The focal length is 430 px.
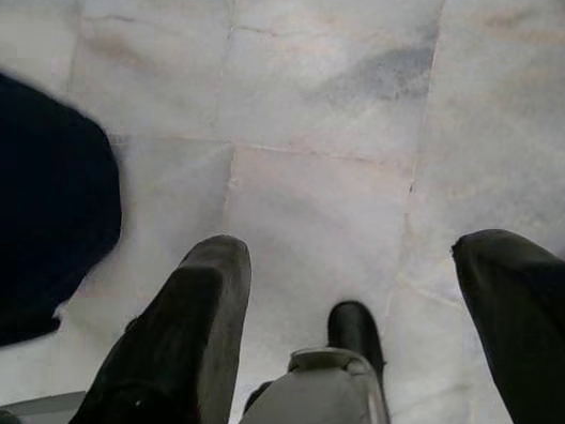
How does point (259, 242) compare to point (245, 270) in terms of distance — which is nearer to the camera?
point (245, 270)

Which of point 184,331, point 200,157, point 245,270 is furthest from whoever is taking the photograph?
point 200,157

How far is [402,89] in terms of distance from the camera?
2.131 feet

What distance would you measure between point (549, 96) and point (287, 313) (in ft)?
1.633

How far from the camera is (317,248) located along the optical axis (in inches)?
25.45

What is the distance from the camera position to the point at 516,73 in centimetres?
62.5

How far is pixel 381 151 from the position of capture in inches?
25.34

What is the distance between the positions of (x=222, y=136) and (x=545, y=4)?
1.729 ft

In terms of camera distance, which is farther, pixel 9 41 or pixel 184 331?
pixel 9 41

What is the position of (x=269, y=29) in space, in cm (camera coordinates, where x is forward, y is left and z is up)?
(69.6, 2.1, 29.7)

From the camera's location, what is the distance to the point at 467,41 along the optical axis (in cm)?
64.0

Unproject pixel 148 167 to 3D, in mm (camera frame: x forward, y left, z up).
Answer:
(717, 221, 74)

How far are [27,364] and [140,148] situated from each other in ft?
1.322

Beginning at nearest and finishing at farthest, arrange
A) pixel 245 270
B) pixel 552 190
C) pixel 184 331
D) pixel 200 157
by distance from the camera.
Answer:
pixel 184 331, pixel 245 270, pixel 552 190, pixel 200 157

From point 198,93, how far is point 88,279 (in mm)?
355

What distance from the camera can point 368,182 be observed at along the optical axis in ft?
2.103

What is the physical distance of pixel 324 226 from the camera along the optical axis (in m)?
0.647

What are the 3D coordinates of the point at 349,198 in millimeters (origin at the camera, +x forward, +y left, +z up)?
(644, -100, 20)

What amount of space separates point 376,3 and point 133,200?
1.646ft

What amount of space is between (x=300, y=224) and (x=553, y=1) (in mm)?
501

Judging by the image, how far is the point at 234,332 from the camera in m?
0.082

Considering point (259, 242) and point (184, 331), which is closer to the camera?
point (184, 331)

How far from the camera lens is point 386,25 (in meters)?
0.662
